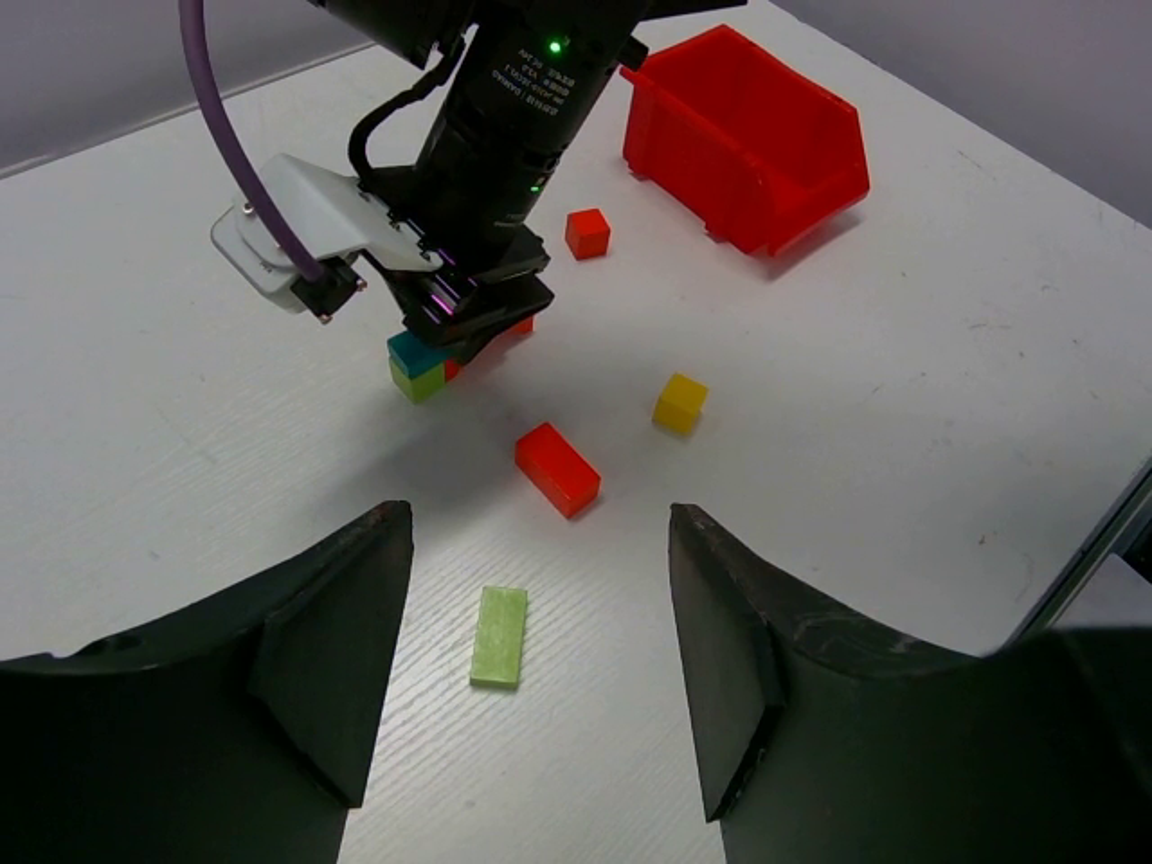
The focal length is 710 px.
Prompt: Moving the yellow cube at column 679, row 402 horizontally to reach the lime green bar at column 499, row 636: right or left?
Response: Left.

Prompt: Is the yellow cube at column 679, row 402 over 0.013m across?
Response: Yes.

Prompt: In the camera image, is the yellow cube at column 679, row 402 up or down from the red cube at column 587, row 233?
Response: Down.

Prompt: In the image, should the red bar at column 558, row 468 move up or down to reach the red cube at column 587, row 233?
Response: Up.

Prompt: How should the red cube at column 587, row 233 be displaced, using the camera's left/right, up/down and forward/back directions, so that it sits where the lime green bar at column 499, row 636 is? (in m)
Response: Left by 0.051m, down by 0.252m, back by 0.145m.

